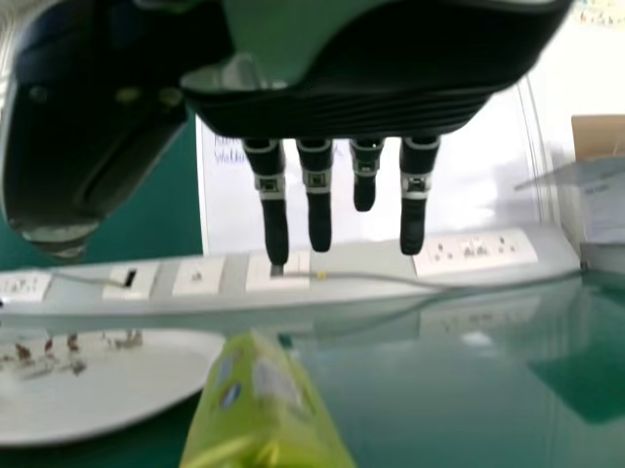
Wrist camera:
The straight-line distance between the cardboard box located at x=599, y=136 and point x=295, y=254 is 23.8 inches.
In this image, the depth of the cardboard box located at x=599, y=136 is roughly 22.4 inches.
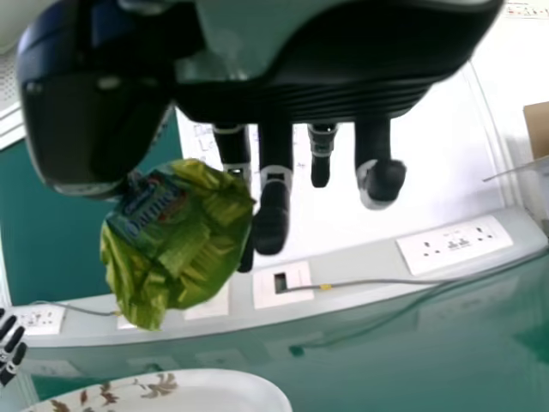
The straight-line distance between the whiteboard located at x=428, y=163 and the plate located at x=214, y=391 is 22.5 inches.
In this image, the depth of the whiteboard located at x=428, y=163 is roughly 25.1 inches.
